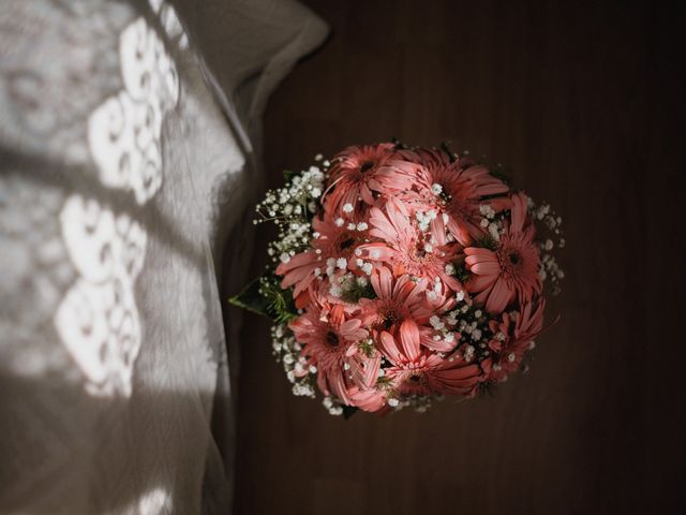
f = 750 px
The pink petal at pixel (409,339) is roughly 0.6 inches across.
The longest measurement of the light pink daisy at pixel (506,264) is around 3.8 inches.
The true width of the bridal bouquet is 11.0 inches.
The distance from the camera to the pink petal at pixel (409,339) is 22.6 inches.
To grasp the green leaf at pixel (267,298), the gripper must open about 1.6 inches.
